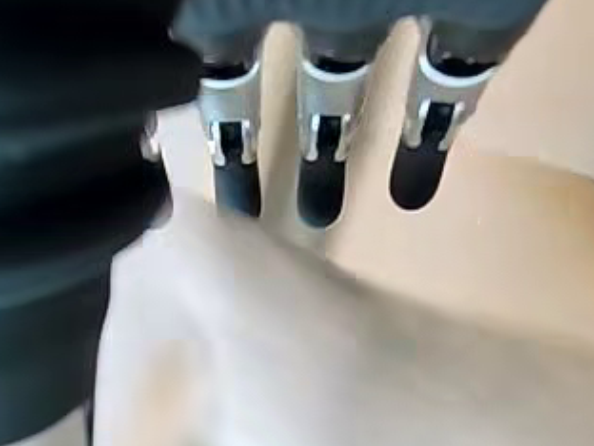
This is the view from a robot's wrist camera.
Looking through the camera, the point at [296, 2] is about 85 millimetres away.
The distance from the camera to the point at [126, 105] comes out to 59 millimetres.
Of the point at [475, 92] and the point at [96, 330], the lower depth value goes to the point at [96, 330].
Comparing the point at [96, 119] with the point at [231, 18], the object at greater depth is the point at [231, 18].
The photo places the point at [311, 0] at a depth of 86 millimetres.
